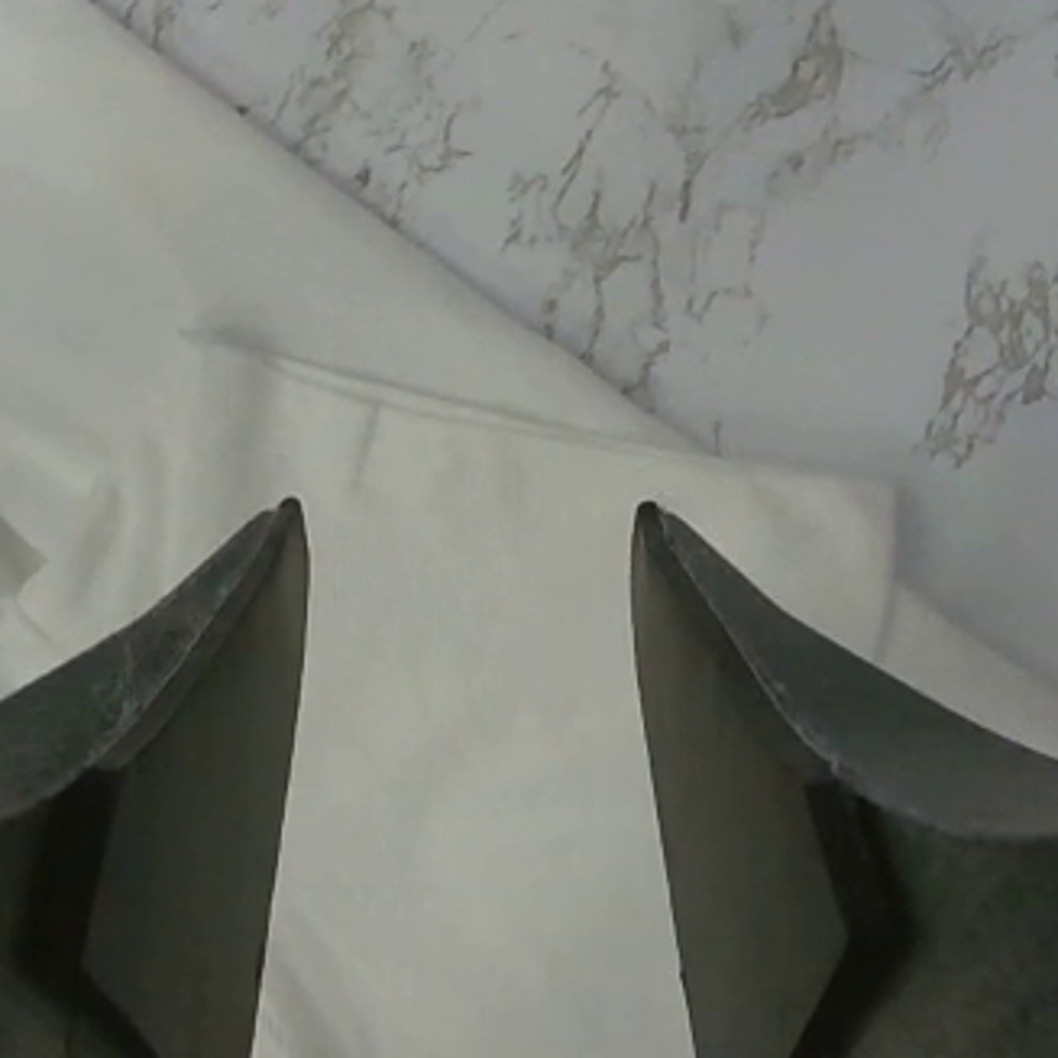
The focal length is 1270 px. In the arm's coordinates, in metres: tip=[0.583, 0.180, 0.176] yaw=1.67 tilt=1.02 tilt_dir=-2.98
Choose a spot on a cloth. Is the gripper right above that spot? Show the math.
Cloth: pixel (124, 331)
Where the gripper would land: (542, 550)
Offset right in the picture ≈ -0.106 m
Offset up in the picture ≈ 0.056 m
Picture right, in the arm's axes = (cos(yaw), sin(yaw)) = (cos(1.67), sin(1.67)) = (-0.099, 0.995)
Picture up, in the arm's axes = (-sin(yaw), cos(yaw)) = (-0.995, -0.099)
Move = offset right × picture right + offset up × picture up = -0.106 × (-0.099, 0.995) + 0.056 × (-0.995, -0.099) = (-0.045, -0.111) m
Goal = tip + move = (0.583, 0.180) + (-0.045, -0.111) = (0.538, 0.069) m
Distance to move = √((-0.045)² + (-0.111)²) = 0.120 m
Lined up (within 0.02 m)? 0.120 ≥ 0.02, so no
